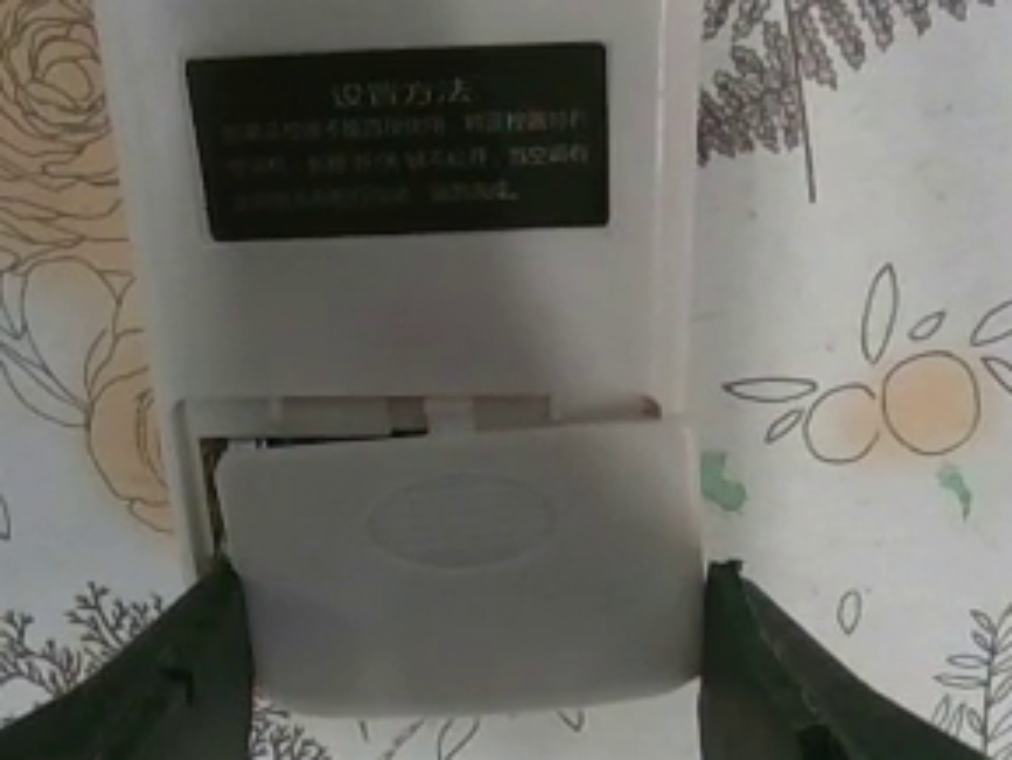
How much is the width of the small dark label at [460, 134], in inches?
0.6 in

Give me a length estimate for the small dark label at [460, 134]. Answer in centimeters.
3.6 cm

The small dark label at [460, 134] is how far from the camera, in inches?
4.7 in

